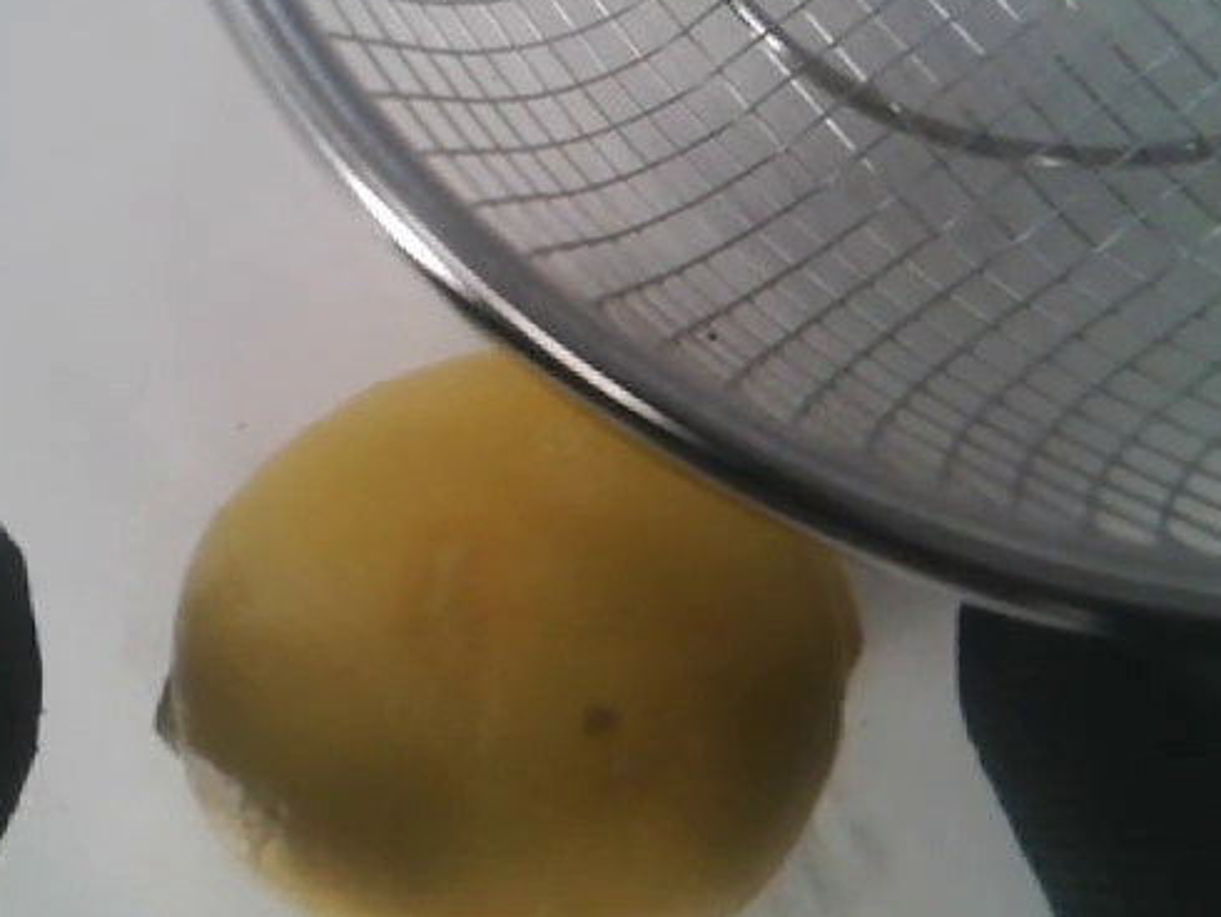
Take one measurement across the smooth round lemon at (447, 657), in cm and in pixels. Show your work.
Real size ~ 6.1 cm
Endpoints: (218, 518), (781, 859)
Size in pixels = sqrt((781 - 218)**2 + (859 - 518)**2) = 658 px
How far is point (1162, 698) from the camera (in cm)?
8.9
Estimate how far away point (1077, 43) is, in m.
0.155
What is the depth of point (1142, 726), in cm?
9.1
